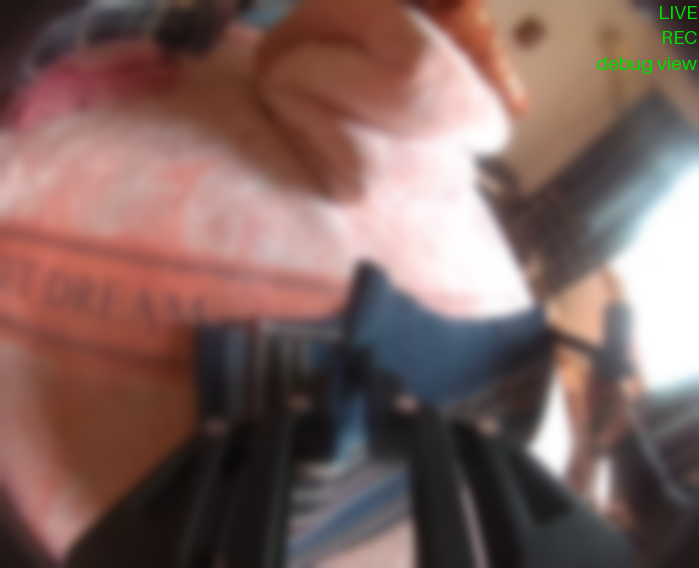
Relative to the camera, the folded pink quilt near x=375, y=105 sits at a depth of 313 millimeters.
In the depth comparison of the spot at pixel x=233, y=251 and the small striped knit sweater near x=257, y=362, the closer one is the small striped knit sweater near x=257, y=362.
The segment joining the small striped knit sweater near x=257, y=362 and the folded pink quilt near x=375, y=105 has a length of 354 millimeters.
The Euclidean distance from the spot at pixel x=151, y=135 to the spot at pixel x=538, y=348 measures 663 millimeters.
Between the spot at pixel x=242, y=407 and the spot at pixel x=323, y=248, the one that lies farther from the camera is the spot at pixel x=323, y=248.
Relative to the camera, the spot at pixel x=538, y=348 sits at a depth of 302 millimeters.
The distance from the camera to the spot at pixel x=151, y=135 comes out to 284 millimeters.
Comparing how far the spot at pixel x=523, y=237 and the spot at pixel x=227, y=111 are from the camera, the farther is the spot at pixel x=523, y=237.
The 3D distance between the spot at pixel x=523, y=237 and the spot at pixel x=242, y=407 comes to 2793 millimeters.
